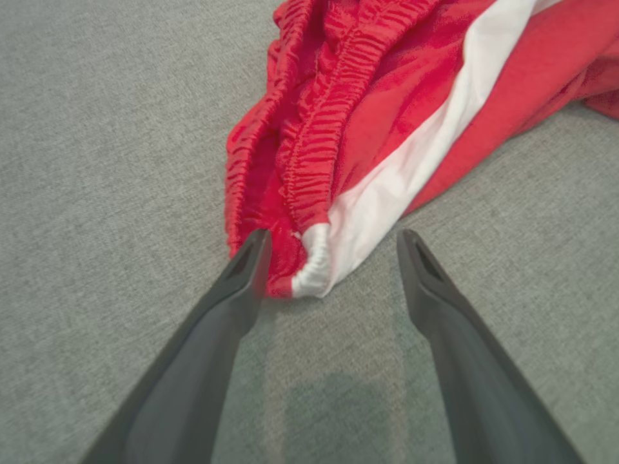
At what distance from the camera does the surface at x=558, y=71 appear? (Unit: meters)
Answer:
0.116 m
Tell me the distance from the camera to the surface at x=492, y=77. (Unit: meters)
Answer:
0.111 m
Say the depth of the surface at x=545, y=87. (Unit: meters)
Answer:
0.116 m
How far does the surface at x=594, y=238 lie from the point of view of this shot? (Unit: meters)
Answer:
0.124 m
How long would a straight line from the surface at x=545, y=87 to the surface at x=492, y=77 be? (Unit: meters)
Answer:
0.025 m
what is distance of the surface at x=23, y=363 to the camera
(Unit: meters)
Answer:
0.103 m
